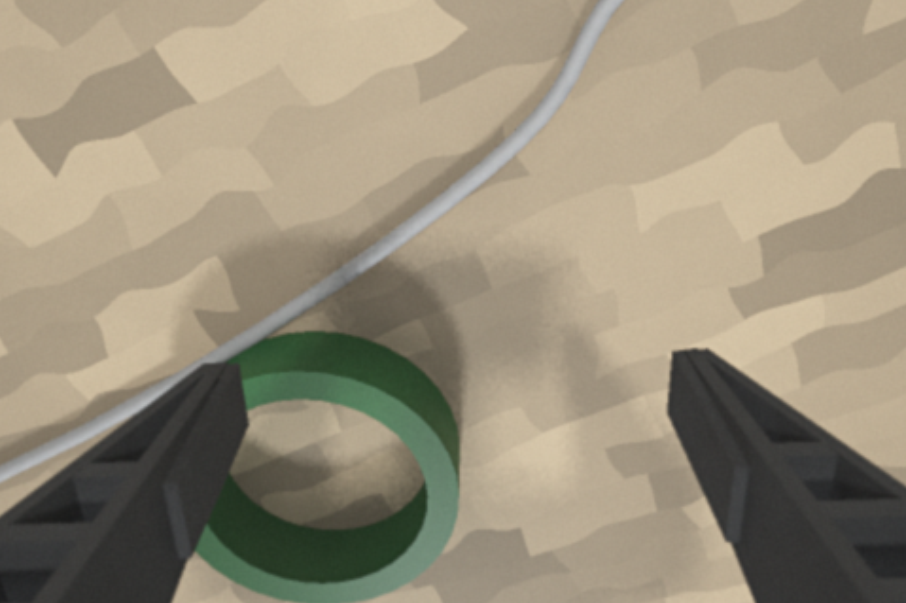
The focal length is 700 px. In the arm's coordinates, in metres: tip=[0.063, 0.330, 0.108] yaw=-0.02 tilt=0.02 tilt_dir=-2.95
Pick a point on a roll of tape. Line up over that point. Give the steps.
Roll of tape: pixel (341, 552)
Where the gripper would land: (464, 156)
Gap right in the picture ≈ -0.049 m
Gap up in the picture ≈ -0.144 m
Picture right, in the arm's axes = (cos(yaw), sin(yaw)) = (cos(-0.02), sin(-0.02)) = (1.000, -0.020)
Picture up, in the arm's axes = (-sin(yaw), cos(yaw)) = (0.020, 1.000)
Move = gap right × picture right + gap up × picture up = -0.049 × (1.000, -0.020) + (-0.144) × (0.020, 1.000) = (-0.052, -0.143) m
Target = tip + move = (0.063, 0.330) + (-0.052, -0.143) = (0.011, 0.187) m
Distance to move = √((-0.052)² + (-0.143)²) = 0.152 m
Lined up already (within 0.02 m)? 0.152 ≥ 0.02, so no
